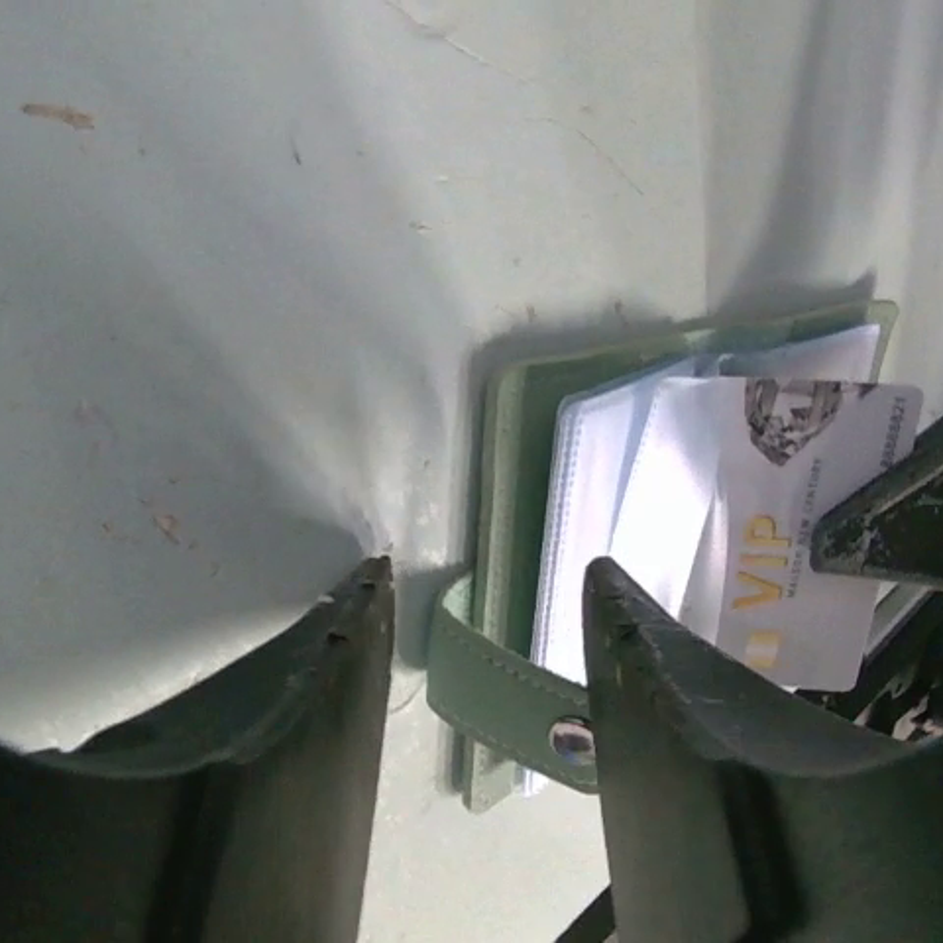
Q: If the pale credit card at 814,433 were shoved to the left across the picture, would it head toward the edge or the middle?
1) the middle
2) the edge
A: 1) the middle
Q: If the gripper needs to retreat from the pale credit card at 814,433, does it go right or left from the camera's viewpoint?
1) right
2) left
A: 2) left
